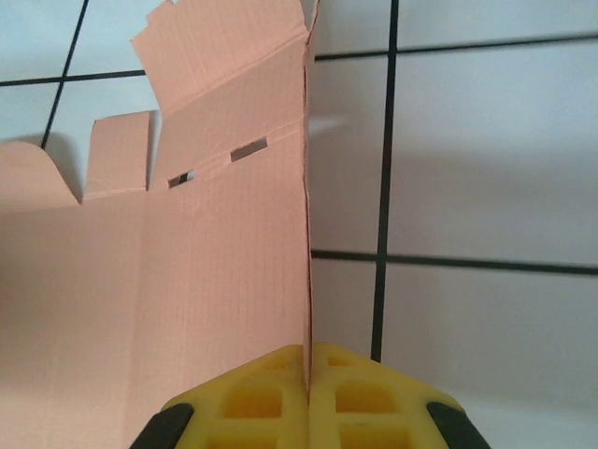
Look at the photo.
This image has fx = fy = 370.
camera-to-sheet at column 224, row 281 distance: 0.142 m
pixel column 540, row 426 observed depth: 0.125 m
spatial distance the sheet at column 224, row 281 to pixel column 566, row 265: 0.128 m
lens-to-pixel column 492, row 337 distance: 0.135 m
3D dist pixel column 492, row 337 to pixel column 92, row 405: 0.173 m
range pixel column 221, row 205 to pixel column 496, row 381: 0.123 m
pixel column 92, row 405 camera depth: 0.166 m
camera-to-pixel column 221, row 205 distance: 0.153 m
